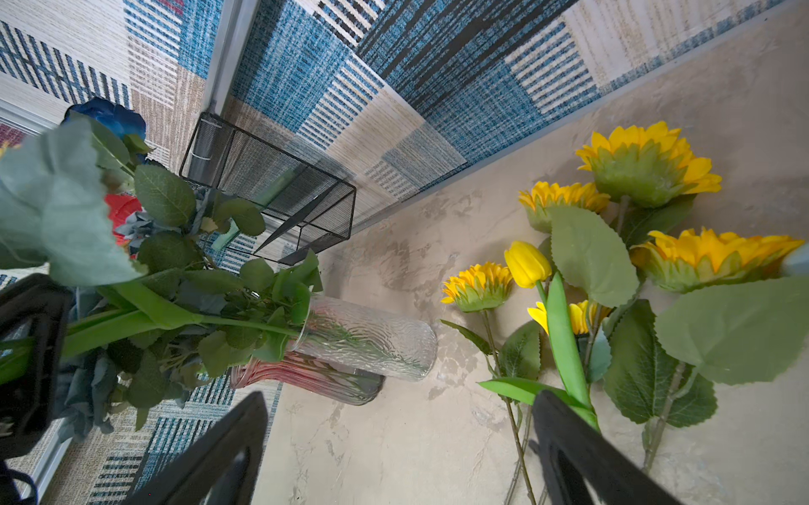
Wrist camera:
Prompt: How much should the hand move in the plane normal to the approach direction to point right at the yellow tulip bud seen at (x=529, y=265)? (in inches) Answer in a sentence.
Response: In the tool frame, pointing the fingers straight at the yellow tulip bud seen at (x=529, y=265) calls for a shift of 4.8 inches to the right and 1.9 inches down.

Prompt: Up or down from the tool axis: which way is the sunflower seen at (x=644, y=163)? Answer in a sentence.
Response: In the gripper's own frame, the vertical direction toward the sunflower seen at (x=644, y=163) is up.

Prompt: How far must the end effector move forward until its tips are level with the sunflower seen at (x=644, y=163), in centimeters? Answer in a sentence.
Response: Measured along the approach axis, the fingertips are short of the sunflower seen at (x=644, y=163) by 18.3 centimeters.

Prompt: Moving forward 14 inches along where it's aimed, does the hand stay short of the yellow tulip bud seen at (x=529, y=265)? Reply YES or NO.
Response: NO

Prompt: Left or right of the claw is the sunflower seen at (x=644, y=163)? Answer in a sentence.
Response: To bring the tool in line with the sunflower seen at (x=644, y=163), nudge it right.

